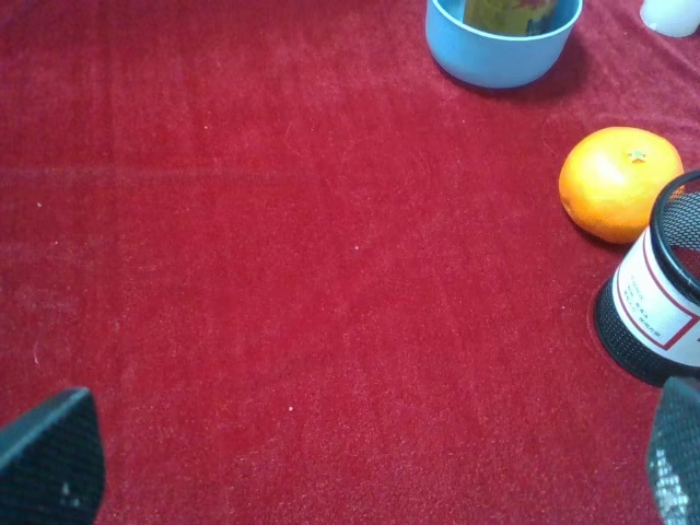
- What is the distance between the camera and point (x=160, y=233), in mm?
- Depth: 429 millimetres.
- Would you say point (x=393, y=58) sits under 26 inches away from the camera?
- Yes
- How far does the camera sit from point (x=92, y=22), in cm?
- The depth is 53.3 centimetres.
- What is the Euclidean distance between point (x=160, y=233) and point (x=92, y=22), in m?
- The distance is about 0.216 metres.
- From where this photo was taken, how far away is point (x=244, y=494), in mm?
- About 345 millimetres from the camera.
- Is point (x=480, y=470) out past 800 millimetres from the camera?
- No
